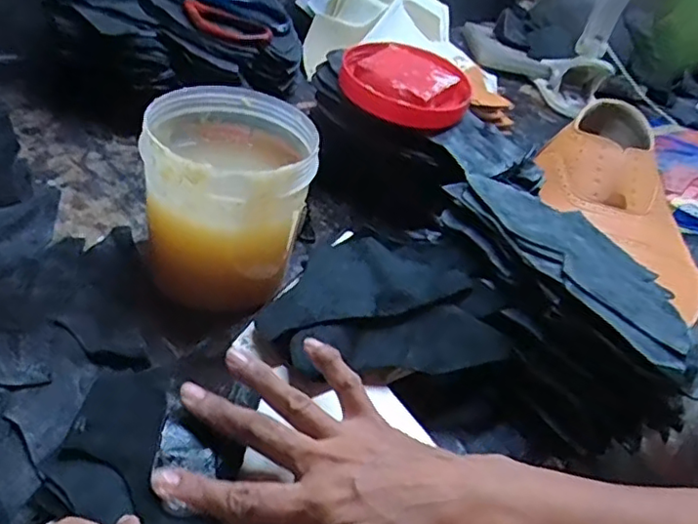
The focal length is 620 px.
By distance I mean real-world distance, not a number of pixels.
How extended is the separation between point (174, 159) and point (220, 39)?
0.840ft

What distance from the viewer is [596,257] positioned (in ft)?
1.45

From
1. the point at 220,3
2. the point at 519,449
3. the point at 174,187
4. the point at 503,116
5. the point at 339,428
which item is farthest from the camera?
the point at 503,116

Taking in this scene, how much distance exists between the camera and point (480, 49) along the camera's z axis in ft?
3.41

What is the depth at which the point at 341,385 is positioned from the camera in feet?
1.19

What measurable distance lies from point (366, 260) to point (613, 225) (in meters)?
0.31

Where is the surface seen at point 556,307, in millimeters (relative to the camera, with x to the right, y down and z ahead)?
(133, 29, 398)

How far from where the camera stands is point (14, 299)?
0.42 metres

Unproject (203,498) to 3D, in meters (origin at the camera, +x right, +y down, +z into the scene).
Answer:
(-0.073, 0.119, 0.310)

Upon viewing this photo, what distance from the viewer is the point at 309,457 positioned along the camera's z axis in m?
0.32

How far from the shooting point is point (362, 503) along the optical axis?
30.1cm

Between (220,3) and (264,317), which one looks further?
(220,3)

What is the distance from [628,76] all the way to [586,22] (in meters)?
0.12

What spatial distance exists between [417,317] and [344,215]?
0.20m

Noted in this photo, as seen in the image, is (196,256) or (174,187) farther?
(196,256)

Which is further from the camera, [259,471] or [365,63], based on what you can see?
[365,63]

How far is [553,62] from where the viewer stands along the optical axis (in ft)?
3.18

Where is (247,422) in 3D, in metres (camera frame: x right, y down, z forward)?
(-0.054, 0.085, 0.329)

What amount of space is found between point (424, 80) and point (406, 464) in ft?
1.19

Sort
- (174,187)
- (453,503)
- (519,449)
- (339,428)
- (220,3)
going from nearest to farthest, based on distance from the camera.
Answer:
(453,503) < (339,428) < (174,187) < (519,449) < (220,3)

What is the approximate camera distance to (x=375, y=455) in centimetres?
32.5

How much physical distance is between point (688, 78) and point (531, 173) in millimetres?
640

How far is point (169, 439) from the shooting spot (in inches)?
13.31
